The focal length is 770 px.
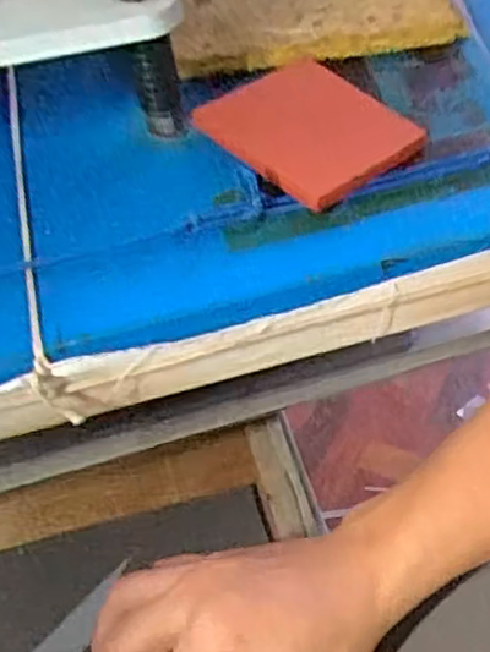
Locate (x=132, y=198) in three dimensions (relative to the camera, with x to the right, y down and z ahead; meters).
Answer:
(-0.049, -0.056, 0.400)

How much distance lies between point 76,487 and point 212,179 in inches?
10.11

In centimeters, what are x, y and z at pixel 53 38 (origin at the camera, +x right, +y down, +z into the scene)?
(-7.5, -11.5, 37.5)

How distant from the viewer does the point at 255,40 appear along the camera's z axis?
0.46 meters

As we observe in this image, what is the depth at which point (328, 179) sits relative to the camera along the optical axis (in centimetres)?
37.9

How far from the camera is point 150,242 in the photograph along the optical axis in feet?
1.25

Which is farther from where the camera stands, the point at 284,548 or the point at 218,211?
the point at 218,211

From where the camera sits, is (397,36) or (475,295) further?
(397,36)

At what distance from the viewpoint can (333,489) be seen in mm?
1446

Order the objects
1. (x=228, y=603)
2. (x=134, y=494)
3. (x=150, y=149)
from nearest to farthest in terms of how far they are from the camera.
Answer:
(x=228, y=603)
(x=150, y=149)
(x=134, y=494)

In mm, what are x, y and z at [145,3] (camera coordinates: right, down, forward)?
(-38, -134, 381)

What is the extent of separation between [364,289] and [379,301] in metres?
0.01

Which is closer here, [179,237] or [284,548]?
[284,548]

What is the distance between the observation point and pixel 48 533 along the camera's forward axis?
536mm

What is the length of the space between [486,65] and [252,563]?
1.014ft

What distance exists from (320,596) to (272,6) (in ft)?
1.11

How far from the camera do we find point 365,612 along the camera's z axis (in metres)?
0.31

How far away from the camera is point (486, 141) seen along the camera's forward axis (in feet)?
1.32

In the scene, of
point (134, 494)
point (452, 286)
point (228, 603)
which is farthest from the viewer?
point (134, 494)

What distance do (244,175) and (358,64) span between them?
5.04 inches

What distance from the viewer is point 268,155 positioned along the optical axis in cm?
39.6

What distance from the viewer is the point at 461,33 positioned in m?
0.47

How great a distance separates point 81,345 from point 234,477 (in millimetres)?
221
